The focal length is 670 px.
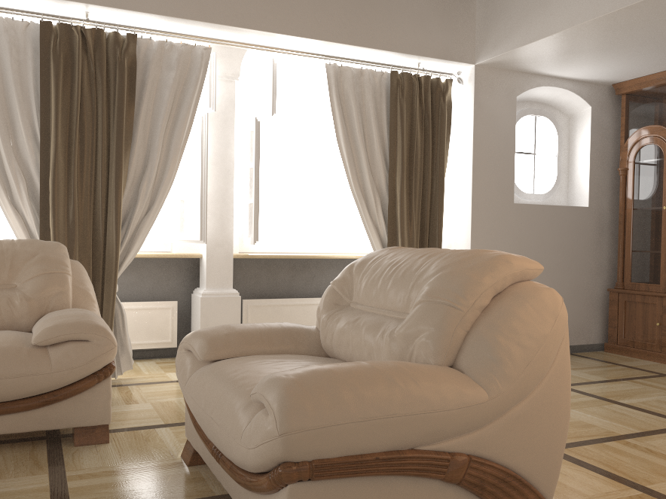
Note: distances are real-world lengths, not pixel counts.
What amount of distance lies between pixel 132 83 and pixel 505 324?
3124 millimetres

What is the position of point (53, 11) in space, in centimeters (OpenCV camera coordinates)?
(-173, -147, 419)

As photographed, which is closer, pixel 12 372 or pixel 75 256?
pixel 12 372

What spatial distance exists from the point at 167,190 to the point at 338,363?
2.84 meters

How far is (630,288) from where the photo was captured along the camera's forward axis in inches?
218

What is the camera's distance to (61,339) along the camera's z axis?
2.90 m

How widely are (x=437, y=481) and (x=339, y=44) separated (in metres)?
3.56

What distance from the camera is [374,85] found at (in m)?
5.01

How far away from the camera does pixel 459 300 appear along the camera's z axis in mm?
2068

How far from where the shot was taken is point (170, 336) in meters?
5.04

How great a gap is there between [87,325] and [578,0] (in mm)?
3460

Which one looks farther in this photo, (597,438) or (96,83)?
(96,83)

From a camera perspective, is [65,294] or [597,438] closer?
[597,438]

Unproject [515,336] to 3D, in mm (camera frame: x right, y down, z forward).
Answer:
(554, 265, 2008)

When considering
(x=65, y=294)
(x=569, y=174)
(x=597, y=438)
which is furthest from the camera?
(x=569, y=174)

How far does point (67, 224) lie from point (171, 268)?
3.86 ft

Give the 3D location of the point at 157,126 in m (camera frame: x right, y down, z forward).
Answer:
(-1.13, -0.80, 4.37)

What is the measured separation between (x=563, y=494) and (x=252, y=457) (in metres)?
1.29

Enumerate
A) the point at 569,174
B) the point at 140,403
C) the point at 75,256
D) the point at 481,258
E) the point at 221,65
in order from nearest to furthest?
the point at 481,258
the point at 140,403
the point at 75,256
the point at 221,65
the point at 569,174

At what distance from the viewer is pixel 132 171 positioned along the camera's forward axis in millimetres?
4313

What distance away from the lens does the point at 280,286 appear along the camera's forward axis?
5510 millimetres

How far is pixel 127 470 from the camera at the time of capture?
2.63 metres

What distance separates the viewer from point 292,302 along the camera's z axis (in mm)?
5438
